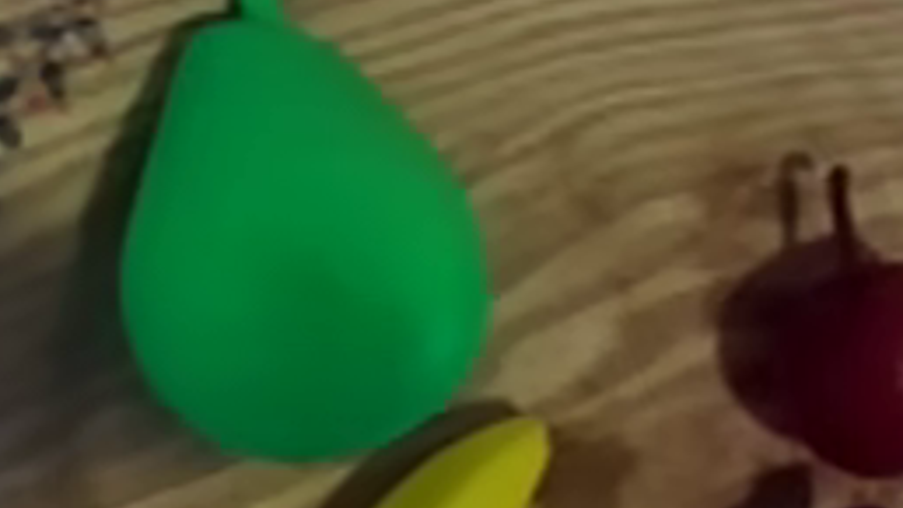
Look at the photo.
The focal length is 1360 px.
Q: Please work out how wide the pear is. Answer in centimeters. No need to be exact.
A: approximately 7 cm
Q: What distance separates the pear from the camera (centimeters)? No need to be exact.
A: approximately 24 cm
